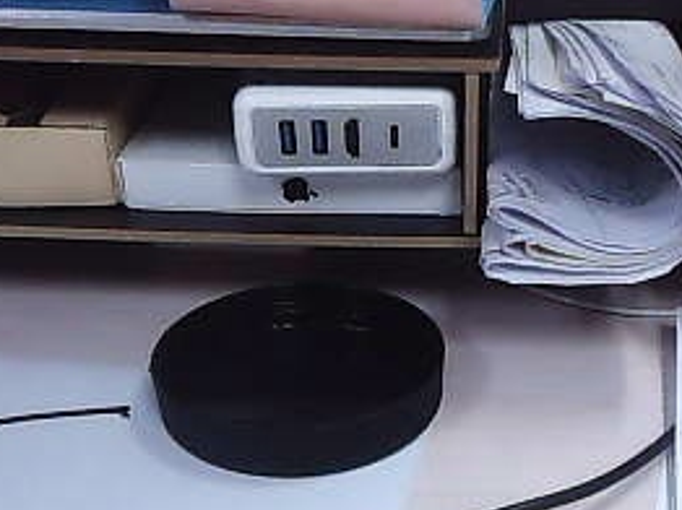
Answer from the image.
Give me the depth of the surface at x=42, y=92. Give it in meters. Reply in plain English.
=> From the lens, the surface at x=42, y=92 is about 0.465 m away.
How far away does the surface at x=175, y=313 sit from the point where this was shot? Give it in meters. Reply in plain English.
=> Measured from the camera, the surface at x=175, y=313 is 0.470 m away.
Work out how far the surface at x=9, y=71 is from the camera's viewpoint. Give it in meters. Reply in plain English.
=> In camera coordinates, the surface at x=9, y=71 has a depth of 0.476 m.
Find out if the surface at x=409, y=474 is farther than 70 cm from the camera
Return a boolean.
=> False
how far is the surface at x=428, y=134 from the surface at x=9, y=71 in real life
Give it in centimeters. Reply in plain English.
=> distance from the surface at x=9, y=71 to the surface at x=428, y=134 is roughly 16.9 cm
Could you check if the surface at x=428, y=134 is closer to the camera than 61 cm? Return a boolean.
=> True
